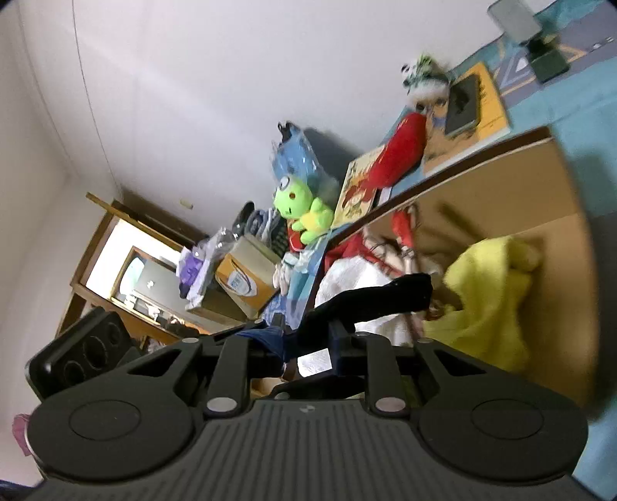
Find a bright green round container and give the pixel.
I can't tell, because I don't see any bright green round container.
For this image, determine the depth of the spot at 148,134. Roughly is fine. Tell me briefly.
Relative to the camera, the spot at 148,134 sits at a depth of 41 inches.
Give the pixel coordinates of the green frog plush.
305,208
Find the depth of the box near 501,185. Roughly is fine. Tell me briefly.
Seen from the camera, the box near 501,185 lies at a depth of 9 inches.
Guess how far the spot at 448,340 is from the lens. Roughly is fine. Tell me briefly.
The camera sees the spot at 448,340 at a depth of 9 inches.
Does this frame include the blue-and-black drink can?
no
